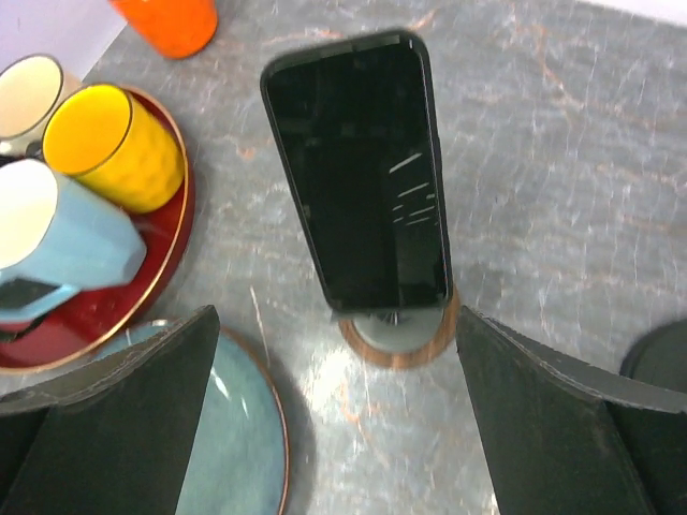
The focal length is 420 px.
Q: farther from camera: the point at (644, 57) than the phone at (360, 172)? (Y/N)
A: Y
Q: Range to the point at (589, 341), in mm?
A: 288
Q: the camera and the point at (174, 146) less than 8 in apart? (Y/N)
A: N
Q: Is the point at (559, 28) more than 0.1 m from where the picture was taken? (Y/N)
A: Y
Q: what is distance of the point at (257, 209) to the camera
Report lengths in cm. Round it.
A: 38
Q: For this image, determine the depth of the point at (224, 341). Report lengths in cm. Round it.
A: 33
